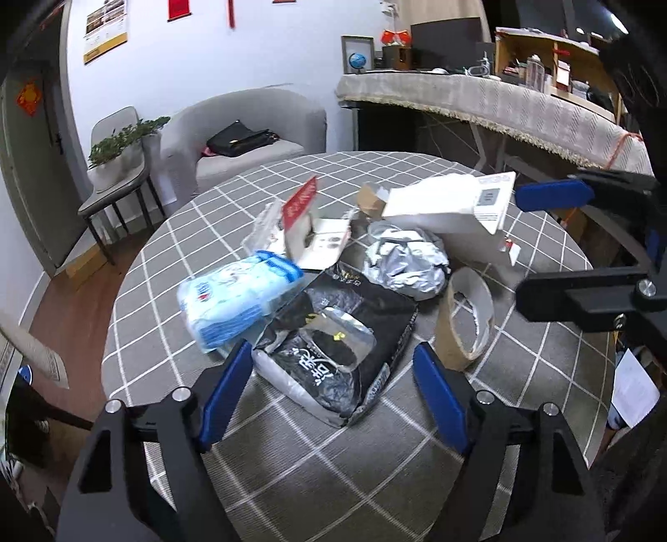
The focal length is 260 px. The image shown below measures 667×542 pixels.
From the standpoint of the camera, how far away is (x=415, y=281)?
13.2 cm

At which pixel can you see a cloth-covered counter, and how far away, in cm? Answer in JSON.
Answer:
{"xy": [500, 104], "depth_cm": 55.4}

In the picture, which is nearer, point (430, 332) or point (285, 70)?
point (430, 332)

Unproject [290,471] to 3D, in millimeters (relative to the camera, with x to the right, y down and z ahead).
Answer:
(-18, 86, 87)

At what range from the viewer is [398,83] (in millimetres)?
928

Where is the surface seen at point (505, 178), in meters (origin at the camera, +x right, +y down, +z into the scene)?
(0.104, -0.058, 0.119)

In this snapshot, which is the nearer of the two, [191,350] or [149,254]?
[191,350]

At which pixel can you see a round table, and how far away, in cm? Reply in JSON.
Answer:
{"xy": [292, 480], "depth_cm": 8.4}

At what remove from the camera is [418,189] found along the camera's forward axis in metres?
0.144

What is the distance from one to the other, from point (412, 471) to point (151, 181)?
5.509 feet

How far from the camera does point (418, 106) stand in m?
0.902

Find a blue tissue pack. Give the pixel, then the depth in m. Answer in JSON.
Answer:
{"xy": [238, 296], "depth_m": 0.127}

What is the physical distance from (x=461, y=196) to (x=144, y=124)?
150.3 centimetres

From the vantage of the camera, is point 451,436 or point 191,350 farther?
point 191,350

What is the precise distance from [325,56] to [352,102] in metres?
0.388

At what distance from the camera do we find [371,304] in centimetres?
12.3

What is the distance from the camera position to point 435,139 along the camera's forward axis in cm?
138.8

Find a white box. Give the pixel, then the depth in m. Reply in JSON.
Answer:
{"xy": [450, 204], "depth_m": 0.116}

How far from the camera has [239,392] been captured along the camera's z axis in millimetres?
93

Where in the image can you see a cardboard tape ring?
[463, 321]

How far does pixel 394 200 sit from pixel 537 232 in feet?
0.610

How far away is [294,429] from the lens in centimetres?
10.3

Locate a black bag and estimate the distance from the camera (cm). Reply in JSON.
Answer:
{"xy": [334, 334], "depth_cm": 11.1}
